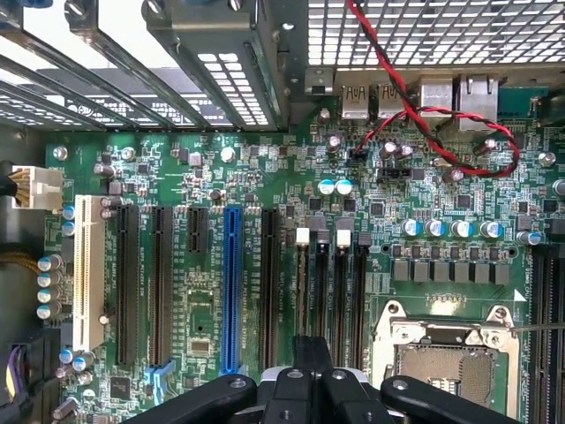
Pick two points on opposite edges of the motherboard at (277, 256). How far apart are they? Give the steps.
Real size ~ 27.1 cm
Edge pixels: (48, 257), (535, 255)
Size in pixels = sqrt((535 - 48)**2 + (257 - 255)**2) = 487 px
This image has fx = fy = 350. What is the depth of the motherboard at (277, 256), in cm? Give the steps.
Distance = focal length * real size / size in pixels = 350 * 27.1 / 487 = 19.5 cm
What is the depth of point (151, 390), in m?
0.20
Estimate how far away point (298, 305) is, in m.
0.19
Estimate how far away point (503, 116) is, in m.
0.18
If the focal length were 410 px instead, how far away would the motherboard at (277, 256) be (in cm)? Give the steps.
Distance = focal length * real size / size in pixels = 410 * 27.1 / 487 = 22.8 cm
